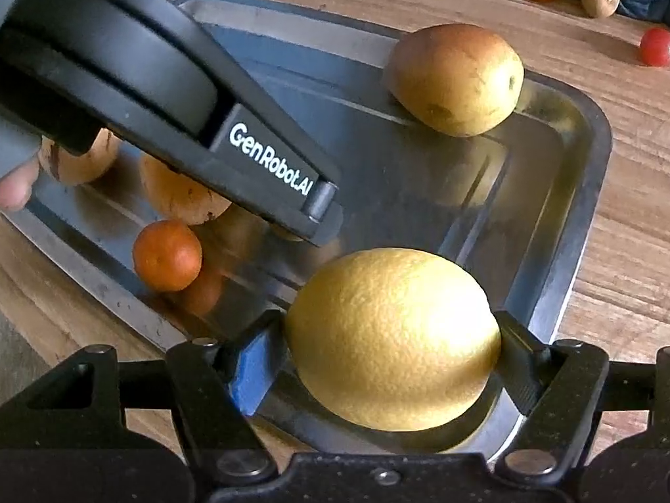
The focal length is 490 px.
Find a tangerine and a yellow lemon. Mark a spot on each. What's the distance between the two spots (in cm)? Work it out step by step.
Tangerine: pixel (166, 254), depth ≈ 18.4 cm
Yellow lemon: pixel (391, 337), depth ≈ 10.9 cm
Offset across the image ≈ 9.1 cm
Depth offset = 18.4 − 10.9 = 7.5 cm
Total distance = √(offset across the image² + depth offset²) = √(9.1² + 7.5²) = 11.8 cm
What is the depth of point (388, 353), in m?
0.11
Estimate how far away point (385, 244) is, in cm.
20.8
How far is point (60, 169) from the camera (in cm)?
20.6
